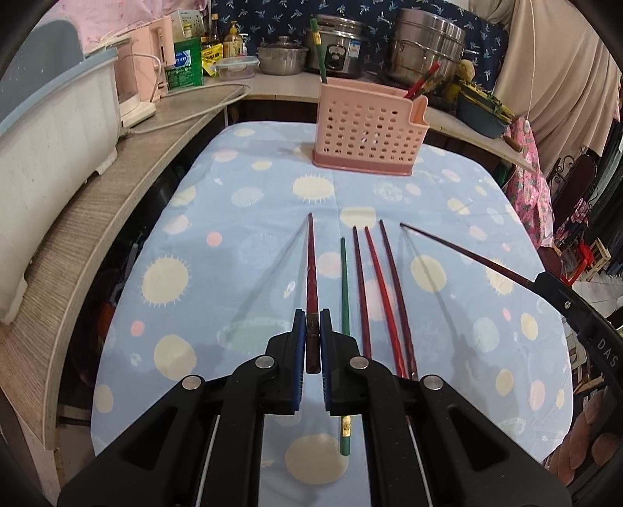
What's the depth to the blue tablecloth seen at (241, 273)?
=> It's roughly 25.5 cm from the lens.
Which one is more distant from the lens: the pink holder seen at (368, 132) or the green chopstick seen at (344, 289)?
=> The pink holder is more distant.
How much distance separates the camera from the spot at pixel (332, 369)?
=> I'd estimate 7.5 cm.
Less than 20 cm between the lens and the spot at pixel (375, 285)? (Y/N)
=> N.
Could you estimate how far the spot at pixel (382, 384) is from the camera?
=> I'd estimate 6.3 cm.
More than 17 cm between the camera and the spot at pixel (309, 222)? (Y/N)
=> Y.
